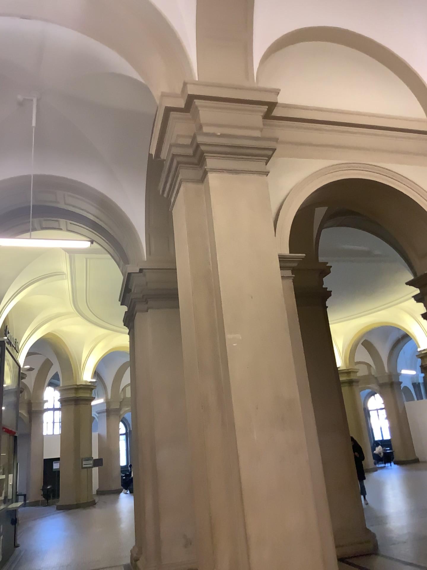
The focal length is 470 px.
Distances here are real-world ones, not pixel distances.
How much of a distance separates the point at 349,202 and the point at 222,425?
107 inches

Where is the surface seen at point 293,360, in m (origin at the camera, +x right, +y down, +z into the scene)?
(0.62, 0.63, 3.62)

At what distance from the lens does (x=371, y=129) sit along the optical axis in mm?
4809

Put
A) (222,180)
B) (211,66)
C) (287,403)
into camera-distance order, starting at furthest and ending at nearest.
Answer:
(211,66), (222,180), (287,403)

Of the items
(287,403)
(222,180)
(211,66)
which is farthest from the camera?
(211,66)

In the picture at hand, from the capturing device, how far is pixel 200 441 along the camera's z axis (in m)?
3.66

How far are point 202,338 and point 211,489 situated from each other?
1104 millimetres

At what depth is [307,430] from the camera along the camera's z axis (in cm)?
347

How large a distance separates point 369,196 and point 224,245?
189 cm

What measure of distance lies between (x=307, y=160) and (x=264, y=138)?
50cm

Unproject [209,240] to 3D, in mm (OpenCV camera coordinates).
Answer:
(-28, -311, 3824)

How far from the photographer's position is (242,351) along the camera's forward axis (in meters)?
3.55

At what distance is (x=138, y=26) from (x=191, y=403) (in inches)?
141

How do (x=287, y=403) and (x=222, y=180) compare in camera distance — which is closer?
(x=287, y=403)

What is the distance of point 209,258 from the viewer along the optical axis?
149 inches

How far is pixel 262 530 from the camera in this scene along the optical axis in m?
3.09

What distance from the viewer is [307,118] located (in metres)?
4.62

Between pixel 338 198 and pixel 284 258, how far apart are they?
124cm

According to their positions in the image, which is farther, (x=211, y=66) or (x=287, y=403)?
(x=211, y=66)

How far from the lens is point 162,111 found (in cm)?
457

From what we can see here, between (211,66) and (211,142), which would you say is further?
(211,66)

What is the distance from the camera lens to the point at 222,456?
3381mm

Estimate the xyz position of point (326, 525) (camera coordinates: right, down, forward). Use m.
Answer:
(0.83, 1.78, 3.41)
